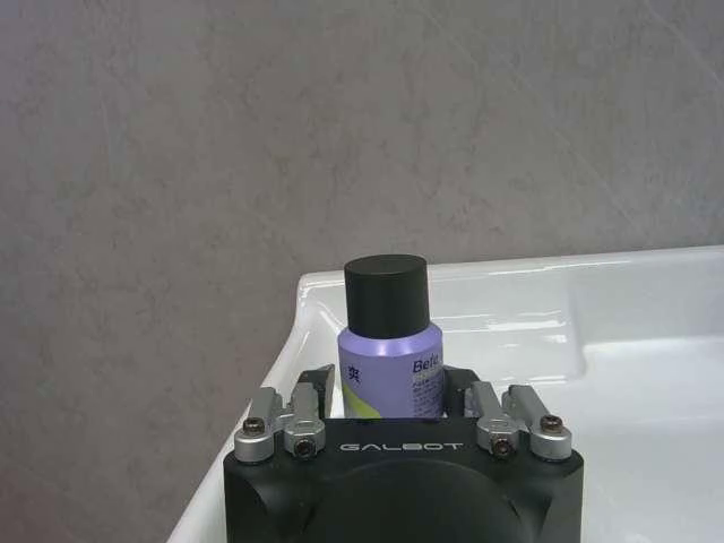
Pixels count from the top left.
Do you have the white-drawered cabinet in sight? no
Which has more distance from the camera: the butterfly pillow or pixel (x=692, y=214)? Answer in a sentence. I can't tell, because I don't see any butterfly pillow.
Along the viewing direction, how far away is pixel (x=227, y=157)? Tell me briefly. Depth: 36.7 cm.
